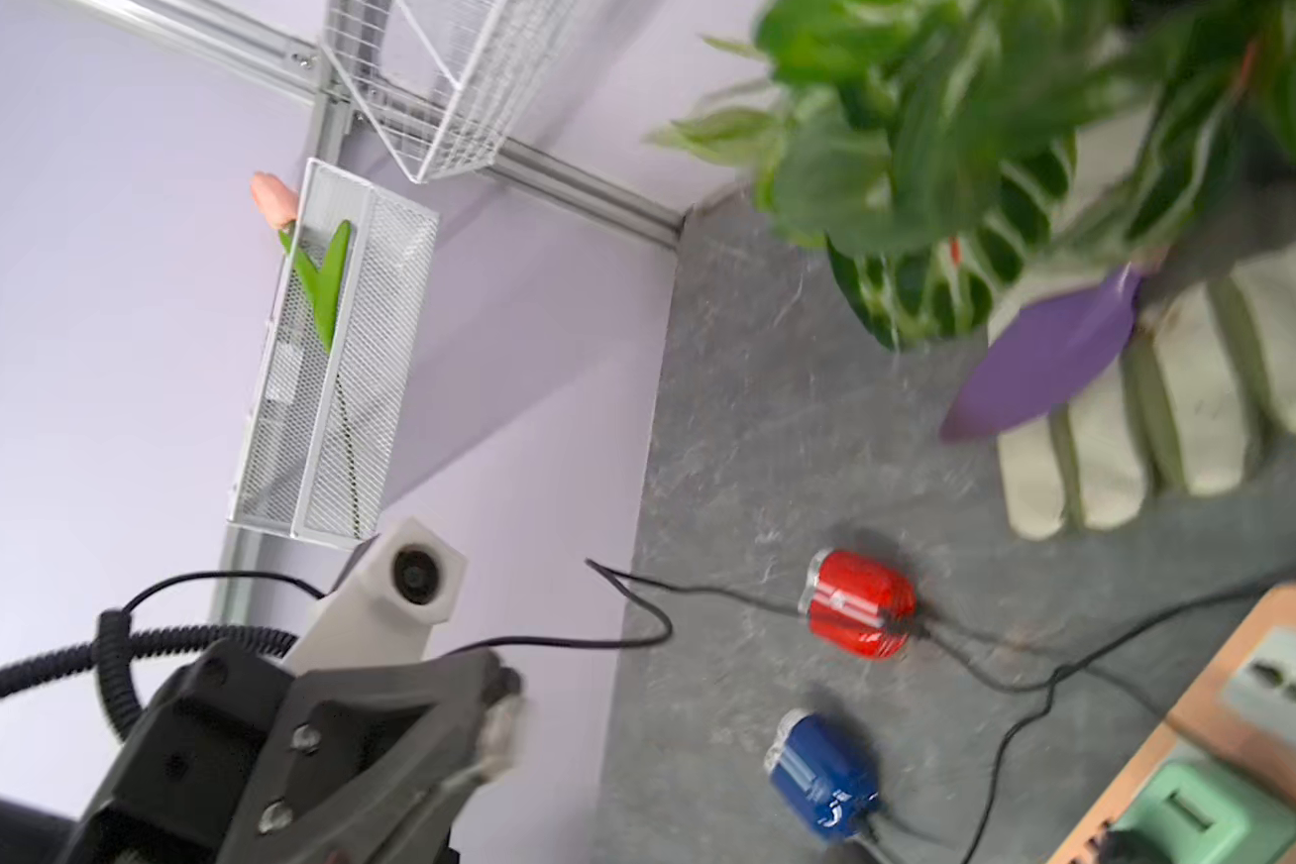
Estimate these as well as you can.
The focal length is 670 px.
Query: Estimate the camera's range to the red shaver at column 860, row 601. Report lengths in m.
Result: 0.408 metres
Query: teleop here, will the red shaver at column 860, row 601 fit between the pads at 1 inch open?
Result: No
